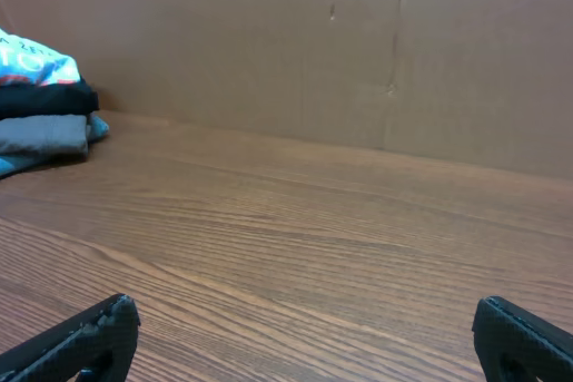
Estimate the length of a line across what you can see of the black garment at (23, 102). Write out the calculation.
Physical size ≈ 4.7 cm
Opposite edges: (22, 86), (25, 116)
Apparent size = √((25 - 22)² + (116 - 86)²) = 30 px
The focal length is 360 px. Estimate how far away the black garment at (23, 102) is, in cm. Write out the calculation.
Depth = focal length · physical size / apparent size = 360 · 4.7 / 30 = 56.4 cm
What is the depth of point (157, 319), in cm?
31.2
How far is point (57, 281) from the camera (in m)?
0.350
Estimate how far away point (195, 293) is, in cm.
33.9
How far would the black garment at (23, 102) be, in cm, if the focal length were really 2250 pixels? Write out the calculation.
Depth = focal length · physical size / apparent size = 2250 · 4.7 / 30 = 352.5 cm
